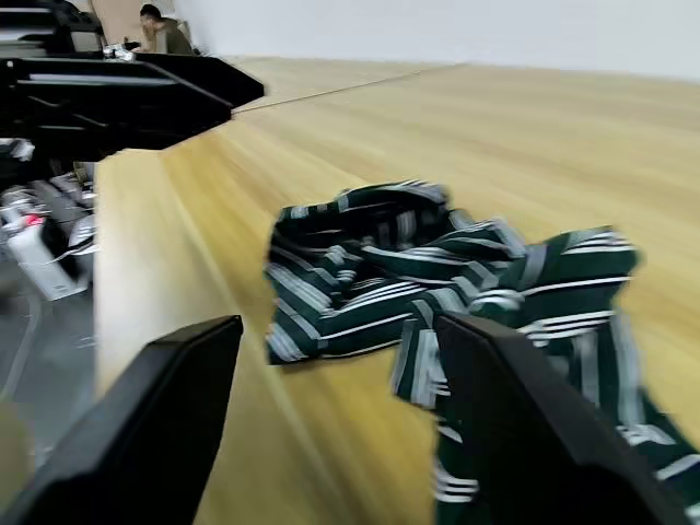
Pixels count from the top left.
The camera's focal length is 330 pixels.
**Give me the range from the camera to the spot at (243, 182).**
447 mm.

**How far does the spot at (352, 267) lie from the point of view of this shot?**
242 mm.

**how far the spot at (420, 293) from the spot at (348, 288)**
50 mm.

**Can you see whether the spot at (348, 288) or the spot at (385, 230) is farther from the camera?**
The spot at (385, 230).

